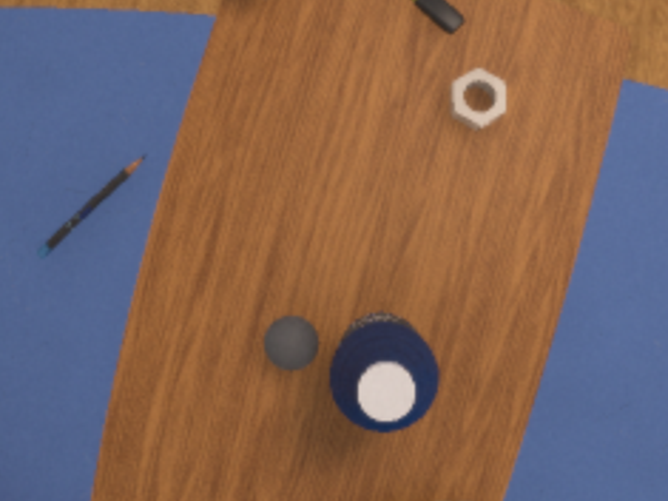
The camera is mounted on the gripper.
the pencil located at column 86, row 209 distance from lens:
545 millimeters.
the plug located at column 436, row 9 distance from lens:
532 millimeters.
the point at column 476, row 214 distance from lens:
536 millimeters.
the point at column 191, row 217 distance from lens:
547 millimeters.
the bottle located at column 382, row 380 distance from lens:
370 millimeters.
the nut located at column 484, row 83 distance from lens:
525 millimeters.
